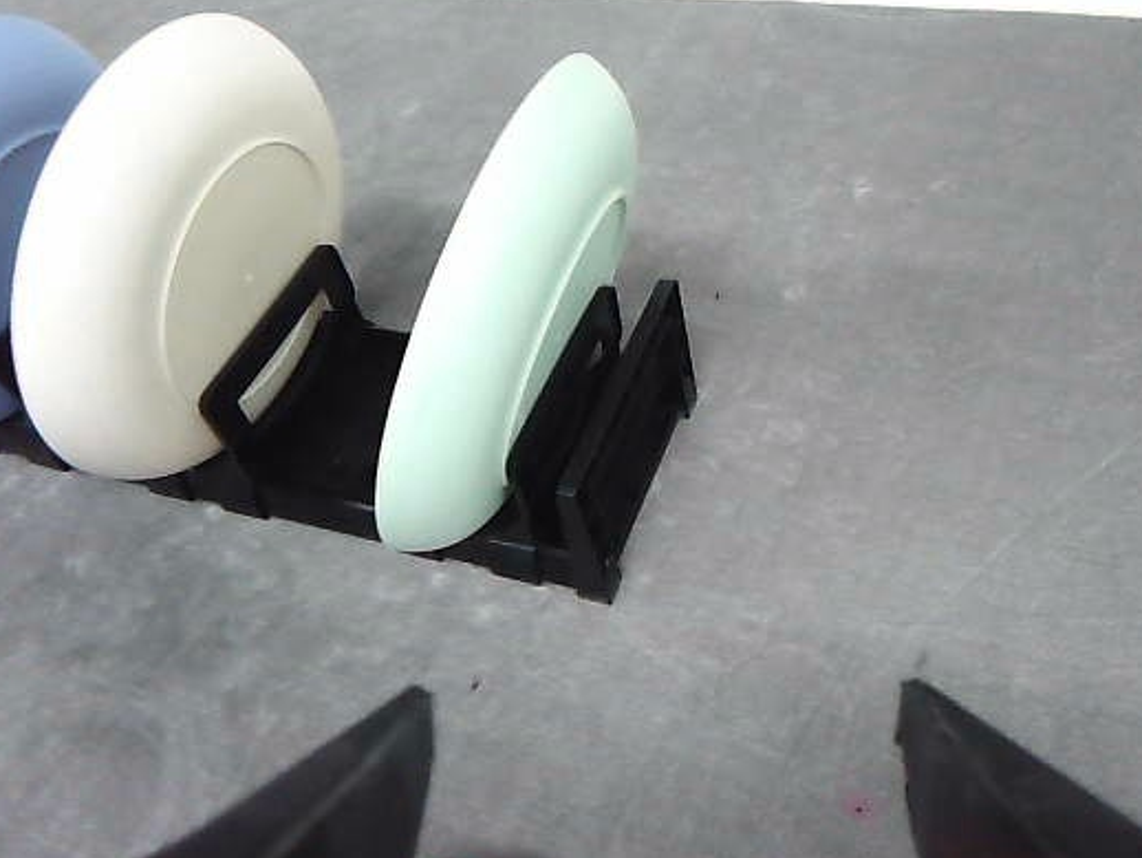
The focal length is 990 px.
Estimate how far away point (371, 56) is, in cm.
72.4
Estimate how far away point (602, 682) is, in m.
0.404
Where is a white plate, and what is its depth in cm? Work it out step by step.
Pixel: (186, 195)
Opposite edges: (51, 446), (281, 44)
Apparent size = √((281 − 51)² + (446 − 44)²) = 463 px
Actual size ≈ 18.3 cm
Depth = focal length × actual size ÷ apparent size = 990 × 18.3 ÷ 463 = 39.1 cm
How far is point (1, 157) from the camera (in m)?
0.418
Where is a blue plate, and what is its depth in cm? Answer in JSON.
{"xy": [14, 73], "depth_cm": 41.4}
